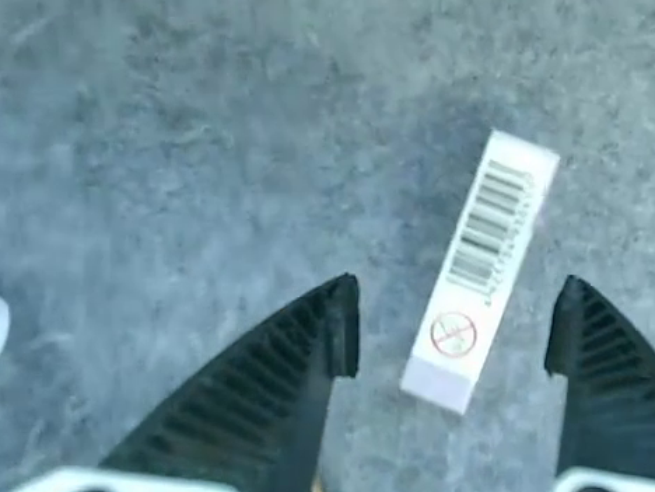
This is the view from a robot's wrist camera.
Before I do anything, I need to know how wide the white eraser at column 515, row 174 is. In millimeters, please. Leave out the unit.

15

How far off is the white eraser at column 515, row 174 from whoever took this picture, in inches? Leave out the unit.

5

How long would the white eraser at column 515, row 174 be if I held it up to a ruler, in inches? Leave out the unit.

2

